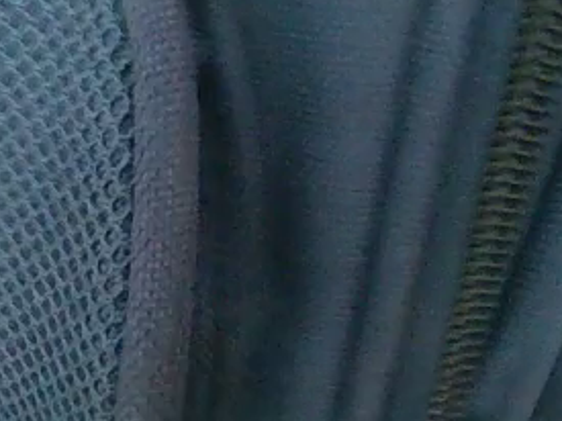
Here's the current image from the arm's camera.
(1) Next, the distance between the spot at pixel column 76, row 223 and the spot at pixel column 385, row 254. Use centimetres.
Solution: 3.6 centimetres
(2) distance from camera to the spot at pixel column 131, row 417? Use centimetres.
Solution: 8.5 centimetres
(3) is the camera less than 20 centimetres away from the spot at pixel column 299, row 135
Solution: yes
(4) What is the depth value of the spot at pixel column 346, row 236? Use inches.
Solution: 3.7 inches
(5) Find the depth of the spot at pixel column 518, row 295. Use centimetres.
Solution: 10.2 centimetres
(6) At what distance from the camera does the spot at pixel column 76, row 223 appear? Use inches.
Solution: 3.2 inches
